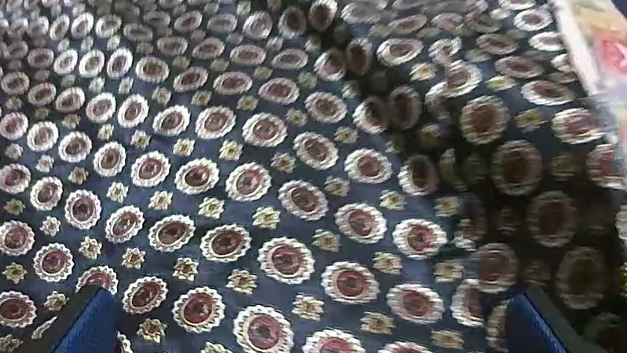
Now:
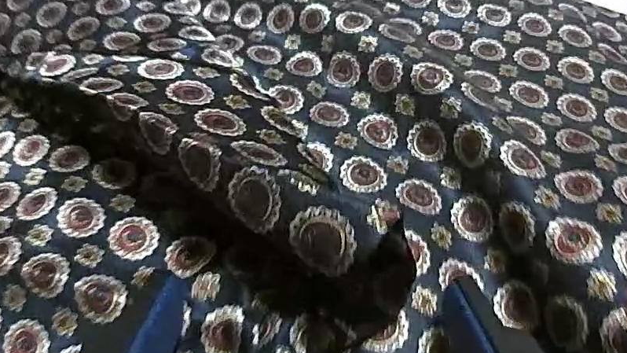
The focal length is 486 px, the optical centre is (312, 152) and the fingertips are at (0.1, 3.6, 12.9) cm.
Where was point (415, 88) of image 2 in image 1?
out of view
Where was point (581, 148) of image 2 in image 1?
[411, 4]
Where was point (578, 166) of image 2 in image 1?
[409, 14]
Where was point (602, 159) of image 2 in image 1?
[427, 8]
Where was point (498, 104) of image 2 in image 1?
out of view
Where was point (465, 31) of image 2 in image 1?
out of view
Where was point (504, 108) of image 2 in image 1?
out of view
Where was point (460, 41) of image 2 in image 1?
out of view
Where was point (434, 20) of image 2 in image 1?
out of view
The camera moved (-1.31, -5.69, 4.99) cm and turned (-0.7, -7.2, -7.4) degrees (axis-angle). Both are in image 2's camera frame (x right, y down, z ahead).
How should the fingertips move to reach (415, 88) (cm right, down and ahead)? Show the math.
Match in image 1: out of view, so can't triangulate
Depth ≈ 17.0 cm
Right of the camera = (x - centre x) × depth / focal length = (415 - 312) × 17.0 / 486 = 3.6 cm
Down from the camera = (y - centre y) × depth / focal length = (88 - 152) × 17.0 / 486 = -2.2 cm
From the fingertips = (right, down, depth) - fingertips = (3.6, -2.2, 17.0) - (0.1, 3.6, 12.9) = (3.5, -5.8, 4.1) cm
Would the fingertips close on that exact spot? no
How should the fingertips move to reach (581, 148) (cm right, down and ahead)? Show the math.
Match in image 1: (411, 4)
Lens distortion: noticeable, but triangulation still works here
With the camera's turn undone = (411, 4) rotated by (0.7, 7.2, 7.4) degrees = (497, 10)
Disparity in y = 10 - 148 = -138 px
Pixels from centre = 10 - 152 = -142 px
Depth = (focal length × move down - pixels from centre × move ahead) / disparity = (486 × (-5.69) - (-142) × 4.99) / (-138) = (-2765.34 - (-708.58)) / (-138) = -2056.76 / (-138) = 14.9 cm
Right of the camera ≈ 9.3 cm
Down from the camera ≈ -0.1 cm
From the fingertips = (right, down, depth) - fingertips = (9.3, -0.1, 14.9) - (0.1, 3.6, 12.9) = (9.2, -3.7, 2.0) cm
Would the fingertips close on that exact spot? no
